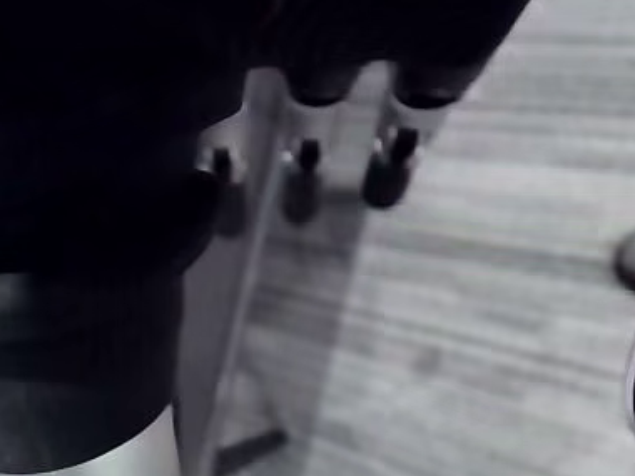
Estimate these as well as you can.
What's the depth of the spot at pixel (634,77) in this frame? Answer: 21.5 inches
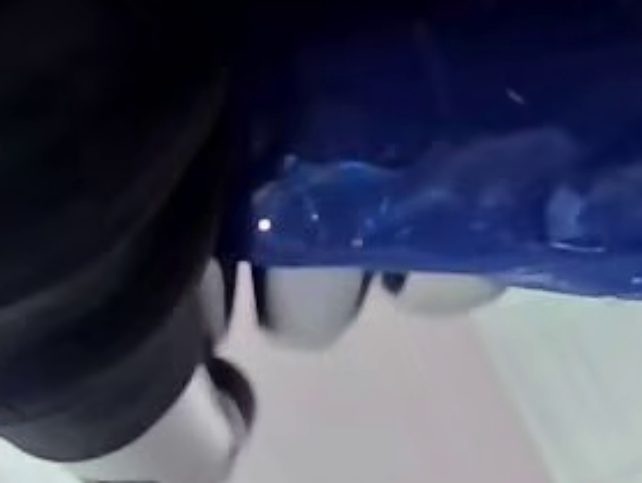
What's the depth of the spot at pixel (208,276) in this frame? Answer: 3.4 inches
